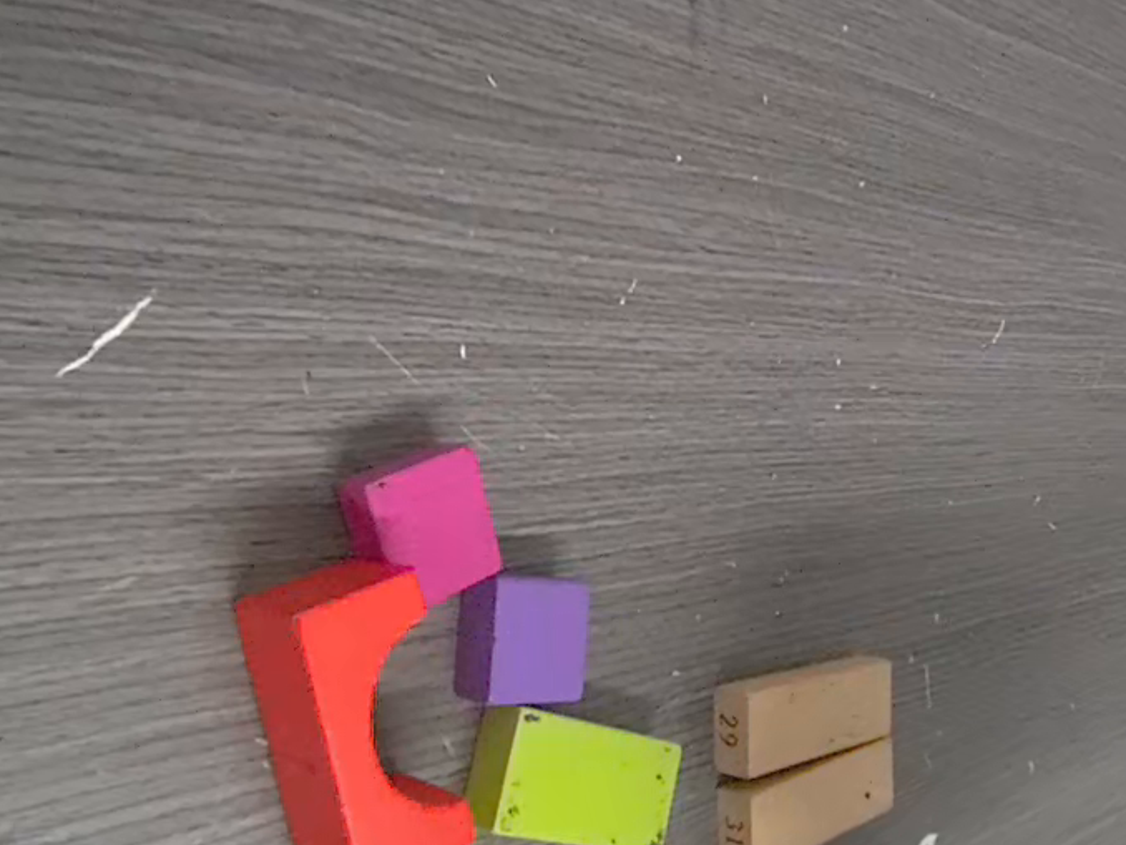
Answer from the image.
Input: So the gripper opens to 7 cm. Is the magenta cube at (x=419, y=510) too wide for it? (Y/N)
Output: N
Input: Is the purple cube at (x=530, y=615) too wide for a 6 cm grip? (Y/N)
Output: N
